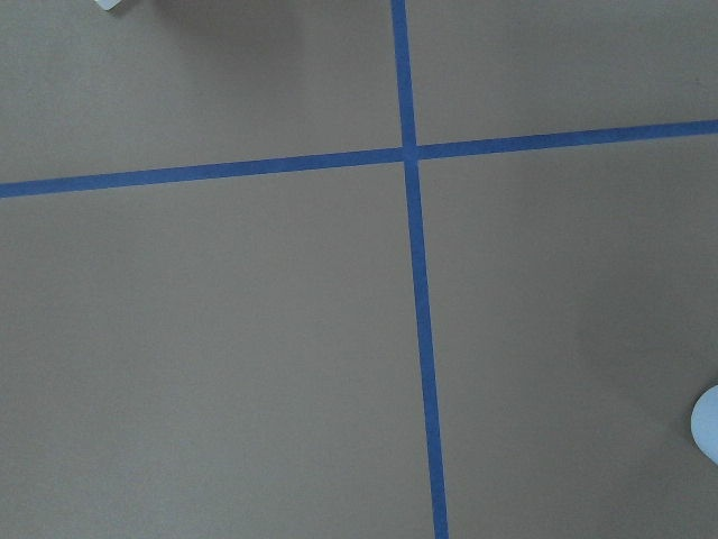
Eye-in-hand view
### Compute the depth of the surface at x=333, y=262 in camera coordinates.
Around 37 cm.

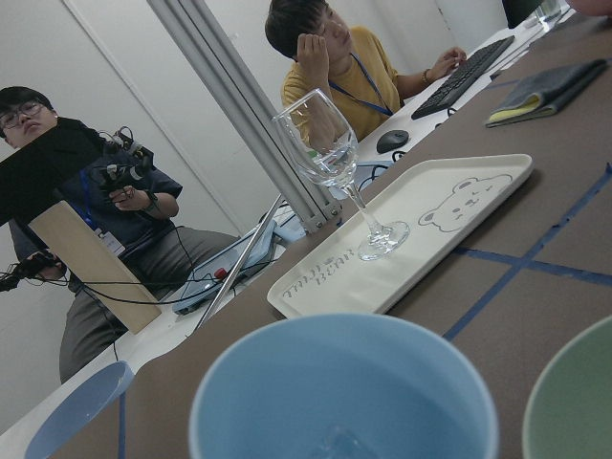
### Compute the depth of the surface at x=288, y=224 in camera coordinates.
Around 112 cm.

